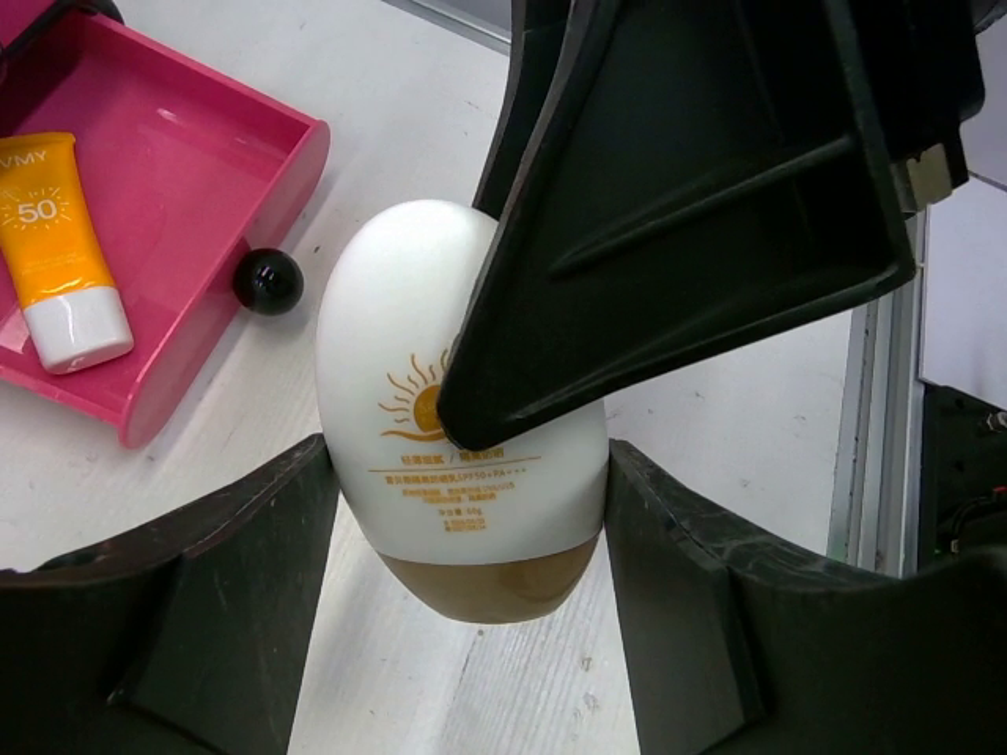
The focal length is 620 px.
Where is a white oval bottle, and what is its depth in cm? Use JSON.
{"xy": [425, 362], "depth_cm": 11.6}
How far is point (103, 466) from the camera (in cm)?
25.5
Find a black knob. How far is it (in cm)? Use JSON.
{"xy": [268, 283], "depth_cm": 26.7}
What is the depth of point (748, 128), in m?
0.10
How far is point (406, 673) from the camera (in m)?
0.25
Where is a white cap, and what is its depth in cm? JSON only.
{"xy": [81, 331], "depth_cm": 24.7}
